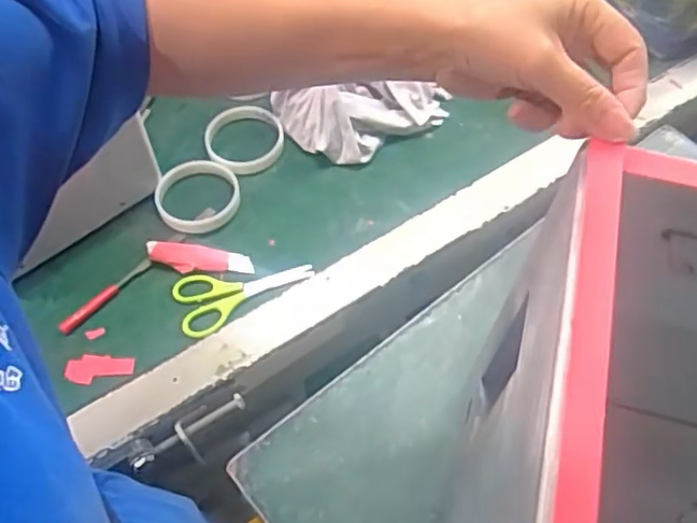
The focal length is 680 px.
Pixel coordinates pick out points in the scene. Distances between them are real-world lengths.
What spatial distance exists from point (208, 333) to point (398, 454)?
0.199 metres

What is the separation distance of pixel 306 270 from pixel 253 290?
53 mm

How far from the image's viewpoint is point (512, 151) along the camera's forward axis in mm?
723

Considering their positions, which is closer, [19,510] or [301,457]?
[19,510]

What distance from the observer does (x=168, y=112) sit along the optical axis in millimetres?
754

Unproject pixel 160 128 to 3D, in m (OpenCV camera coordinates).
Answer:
(-0.203, -0.143, 0.736)

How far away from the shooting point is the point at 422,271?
2.171 feet

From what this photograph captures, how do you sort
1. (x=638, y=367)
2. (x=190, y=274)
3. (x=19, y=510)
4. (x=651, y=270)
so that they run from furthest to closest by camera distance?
(x=190, y=274)
(x=638, y=367)
(x=651, y=270)
(x=19, y=510)

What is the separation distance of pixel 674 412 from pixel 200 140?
20.68 inches

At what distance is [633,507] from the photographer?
56.5 centimetres

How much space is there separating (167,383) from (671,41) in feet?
2.273

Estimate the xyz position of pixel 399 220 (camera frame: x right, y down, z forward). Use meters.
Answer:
(0.051, -0.042, 0.686)

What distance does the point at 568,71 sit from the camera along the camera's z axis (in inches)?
12.02

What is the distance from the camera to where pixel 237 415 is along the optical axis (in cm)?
62.9

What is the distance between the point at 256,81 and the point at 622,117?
0.193 meters

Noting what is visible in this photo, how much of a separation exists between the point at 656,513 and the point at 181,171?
1.774ft

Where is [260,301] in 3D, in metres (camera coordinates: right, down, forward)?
(-0.081, 0.037, 0.632)

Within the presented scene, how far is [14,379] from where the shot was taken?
26.2cm

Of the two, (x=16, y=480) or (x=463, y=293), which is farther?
(x=463, y=293)

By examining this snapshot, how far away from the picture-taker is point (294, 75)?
1.205 feet

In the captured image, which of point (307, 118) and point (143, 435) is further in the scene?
point (307, 118)

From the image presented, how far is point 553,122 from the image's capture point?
34.1 cm

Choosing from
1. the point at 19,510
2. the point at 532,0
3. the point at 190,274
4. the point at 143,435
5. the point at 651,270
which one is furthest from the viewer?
the point at 190,274
